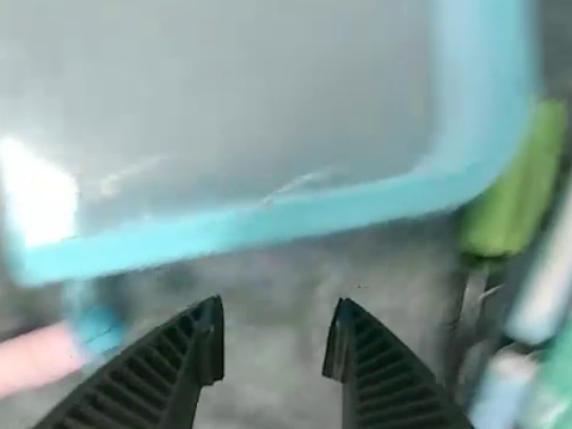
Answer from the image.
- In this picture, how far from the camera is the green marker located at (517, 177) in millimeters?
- 137 mm.
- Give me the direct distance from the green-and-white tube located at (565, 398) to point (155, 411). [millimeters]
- 114 mm.
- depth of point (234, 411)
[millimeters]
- 165 mm.
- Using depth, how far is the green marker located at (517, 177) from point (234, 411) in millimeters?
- 106 mm.
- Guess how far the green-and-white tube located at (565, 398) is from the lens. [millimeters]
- 148 mm.
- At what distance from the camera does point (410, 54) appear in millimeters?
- 138 mm.
